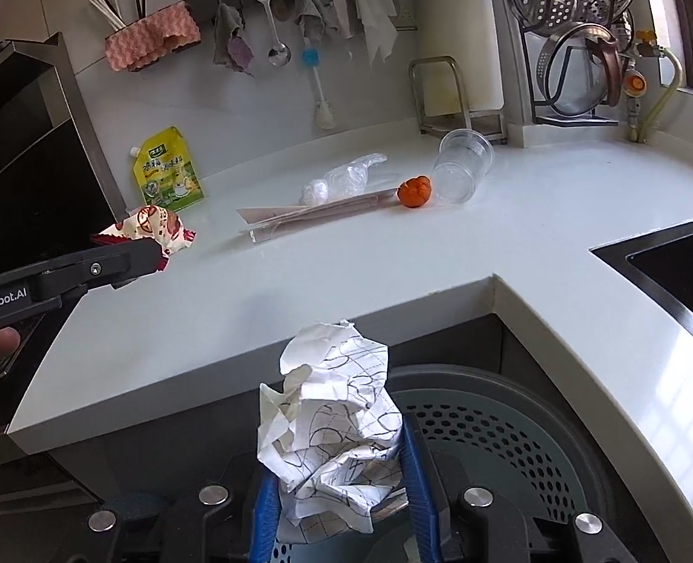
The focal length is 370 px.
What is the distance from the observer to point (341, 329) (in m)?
0.122

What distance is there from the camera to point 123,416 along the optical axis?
0.847ft

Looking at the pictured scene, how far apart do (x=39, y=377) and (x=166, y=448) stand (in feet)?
0.638

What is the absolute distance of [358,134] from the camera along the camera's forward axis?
29.84 inches

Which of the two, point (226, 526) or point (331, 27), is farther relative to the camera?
point (331, 27)

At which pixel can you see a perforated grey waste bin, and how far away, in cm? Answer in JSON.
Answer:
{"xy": [500, 442], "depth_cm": 27.9}

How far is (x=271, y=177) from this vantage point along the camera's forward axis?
28.12 inches

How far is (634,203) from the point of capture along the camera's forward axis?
32.9 centimetres

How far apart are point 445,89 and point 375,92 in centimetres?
18.0

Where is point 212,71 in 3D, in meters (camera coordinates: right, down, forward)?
(-0.265, -0.439, 0.637)

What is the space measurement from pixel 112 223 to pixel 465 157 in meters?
0.669

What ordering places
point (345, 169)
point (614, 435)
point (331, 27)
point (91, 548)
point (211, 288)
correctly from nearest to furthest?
1. point (91, 548)
2. point (614, 435)
3. point (211, 288)
4. point (345, 169)
5. point (331, 27)

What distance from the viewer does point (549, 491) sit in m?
0.228

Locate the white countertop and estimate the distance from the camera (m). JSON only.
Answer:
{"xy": [343, 267], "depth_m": 0.323}

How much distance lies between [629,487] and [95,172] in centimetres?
87.4

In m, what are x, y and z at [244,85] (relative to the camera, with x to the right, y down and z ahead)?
(-0.204, -0.408, 0.667)

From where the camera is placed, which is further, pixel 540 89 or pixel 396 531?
pixel 540 89

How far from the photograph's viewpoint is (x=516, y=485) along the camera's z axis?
0.273 m

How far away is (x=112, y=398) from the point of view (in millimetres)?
247
